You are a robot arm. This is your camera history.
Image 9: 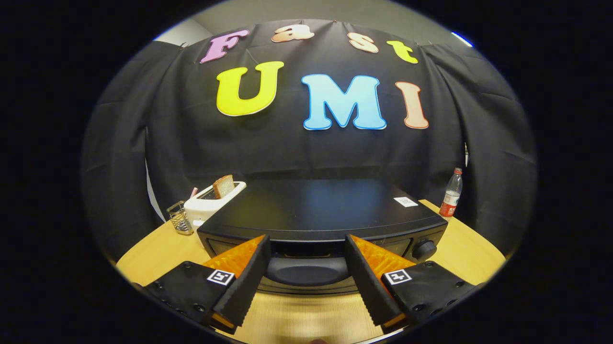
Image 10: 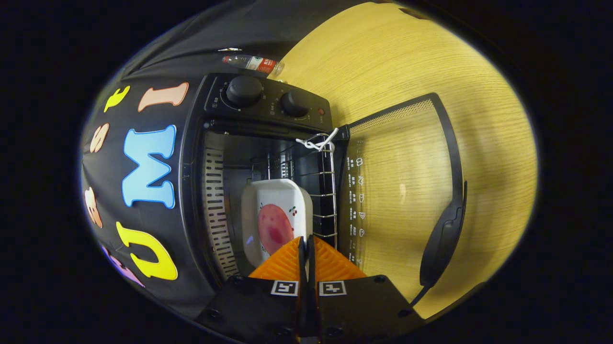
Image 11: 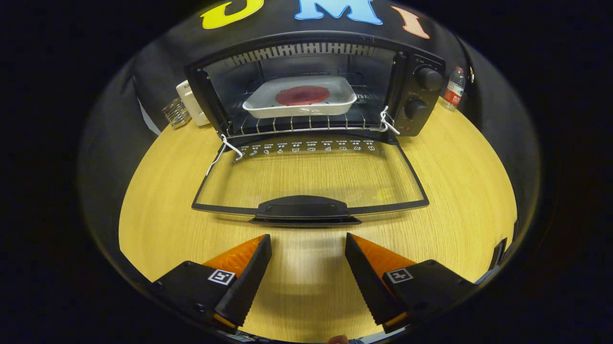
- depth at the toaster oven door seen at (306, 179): 197 mm
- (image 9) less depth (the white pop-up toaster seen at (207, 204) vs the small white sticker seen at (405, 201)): The small white sticker
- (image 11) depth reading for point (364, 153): 217 mm
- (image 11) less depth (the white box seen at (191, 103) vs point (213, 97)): Point (213, 97)
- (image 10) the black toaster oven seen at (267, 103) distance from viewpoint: 143 mm
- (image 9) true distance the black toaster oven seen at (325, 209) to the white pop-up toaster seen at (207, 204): 245 mm
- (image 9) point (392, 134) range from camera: 580 mm
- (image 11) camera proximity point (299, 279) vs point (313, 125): Point (299, 279)
